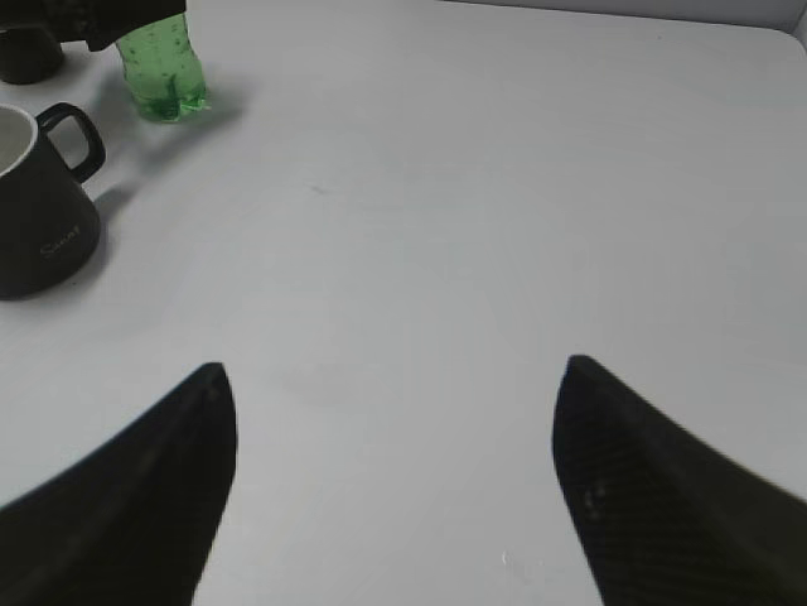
(1) fingertips to the mug at <43, 213> under 20 cm? (Y/N)
Solution: N.
